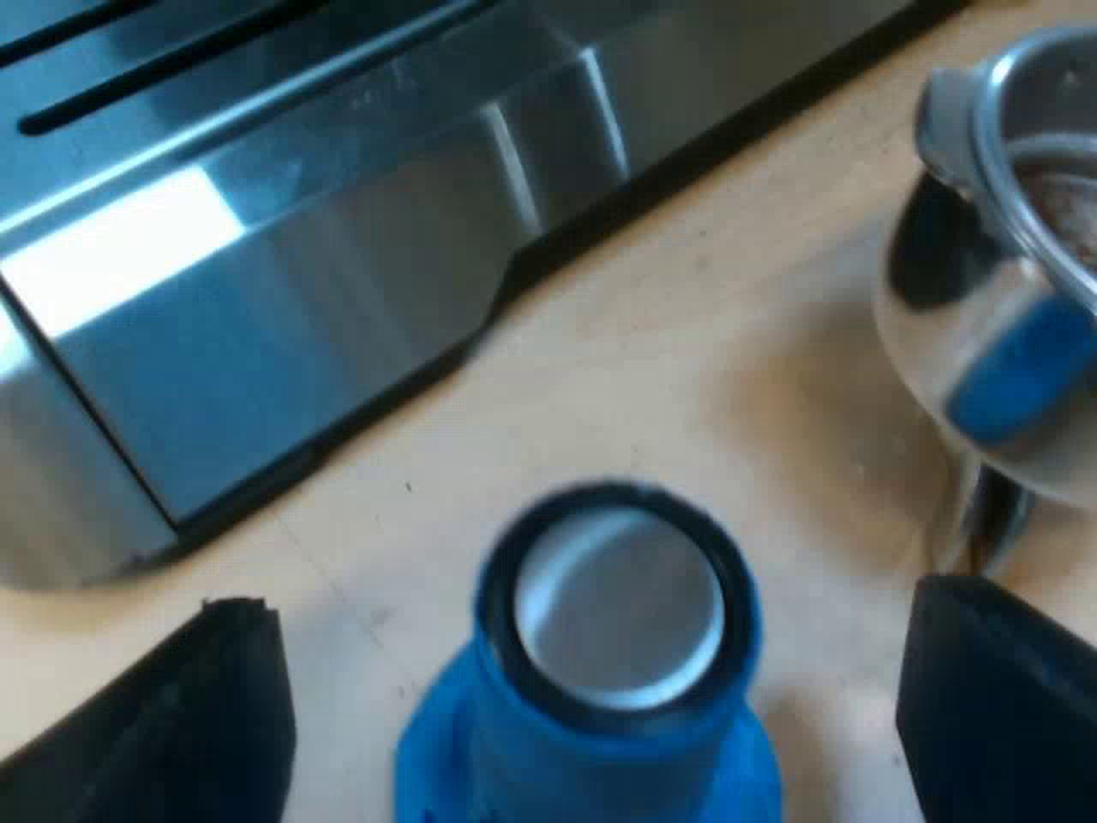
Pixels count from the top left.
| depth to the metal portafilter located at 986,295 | 4.9 in. |
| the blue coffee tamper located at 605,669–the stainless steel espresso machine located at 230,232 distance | 3.2 in. |
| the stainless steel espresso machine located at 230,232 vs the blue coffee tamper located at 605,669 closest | The blue coffee tamper. |
